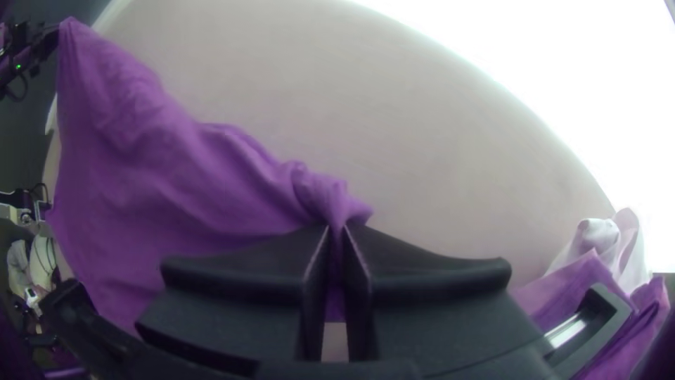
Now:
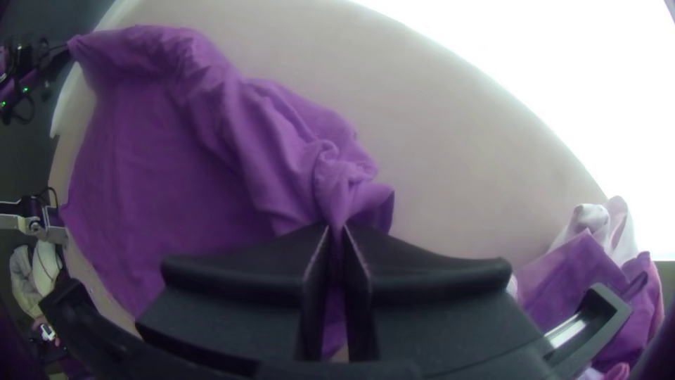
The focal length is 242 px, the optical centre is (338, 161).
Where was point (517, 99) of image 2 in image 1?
[512, 98]
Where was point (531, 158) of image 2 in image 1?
[528, 166]
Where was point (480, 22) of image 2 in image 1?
[471, 15]
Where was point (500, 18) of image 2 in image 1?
[495, 11]
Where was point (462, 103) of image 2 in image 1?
[446, 102]
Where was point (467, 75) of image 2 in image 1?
[454, 71]
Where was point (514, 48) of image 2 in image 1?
[509, 43]
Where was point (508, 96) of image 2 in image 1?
[501, 94]
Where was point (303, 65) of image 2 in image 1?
[273, 62]
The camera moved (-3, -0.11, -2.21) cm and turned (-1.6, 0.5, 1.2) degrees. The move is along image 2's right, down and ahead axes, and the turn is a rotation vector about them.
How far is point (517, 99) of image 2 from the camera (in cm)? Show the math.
Match in image 1: (512, 98)
Lens distortion: too large to triangulate
Depth ≈ 19.2 cm
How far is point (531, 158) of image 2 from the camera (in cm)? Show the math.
Match in image 1: (528, 166)
Lens distortion: too large to triangulate
Depth ≈ 18.0 cm
